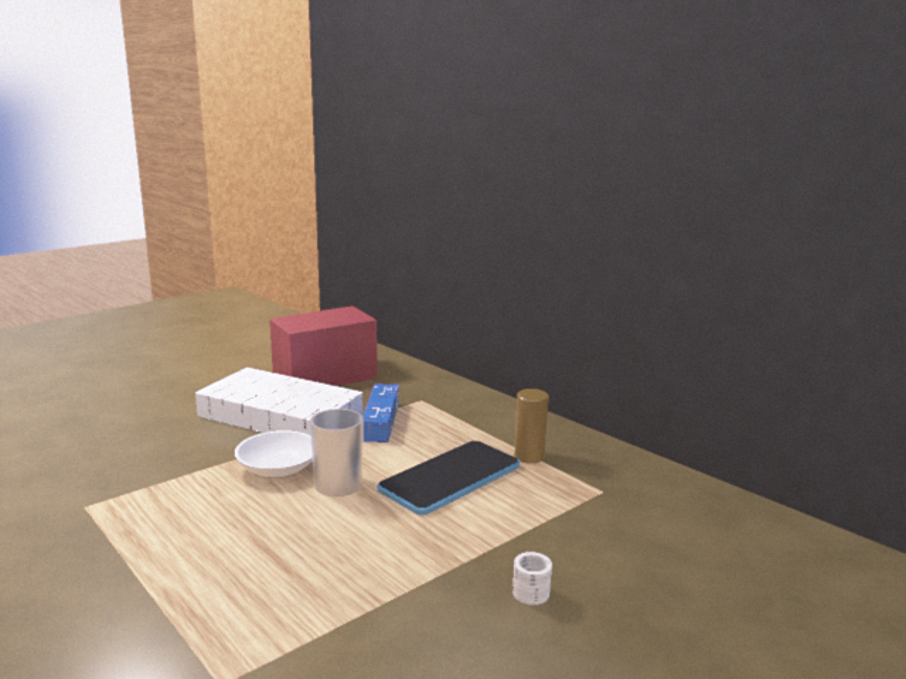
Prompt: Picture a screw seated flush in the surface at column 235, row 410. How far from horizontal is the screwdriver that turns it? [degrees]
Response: 1

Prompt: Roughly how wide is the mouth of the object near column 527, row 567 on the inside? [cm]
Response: 2.3

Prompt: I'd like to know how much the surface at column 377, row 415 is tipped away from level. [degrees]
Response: 2

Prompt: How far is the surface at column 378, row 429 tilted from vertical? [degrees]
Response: 2

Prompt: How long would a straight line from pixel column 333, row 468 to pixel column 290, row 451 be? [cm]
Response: 10.7

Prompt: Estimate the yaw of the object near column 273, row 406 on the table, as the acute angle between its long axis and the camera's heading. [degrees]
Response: 65

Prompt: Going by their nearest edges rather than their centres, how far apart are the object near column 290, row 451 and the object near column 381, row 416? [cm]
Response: 6.0

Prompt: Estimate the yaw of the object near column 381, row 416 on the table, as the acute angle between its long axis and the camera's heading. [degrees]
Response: 2

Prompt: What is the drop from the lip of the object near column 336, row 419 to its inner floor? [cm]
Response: 6.8

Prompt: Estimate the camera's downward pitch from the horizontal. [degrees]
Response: 19

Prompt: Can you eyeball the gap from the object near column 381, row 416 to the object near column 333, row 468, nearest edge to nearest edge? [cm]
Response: 7.3

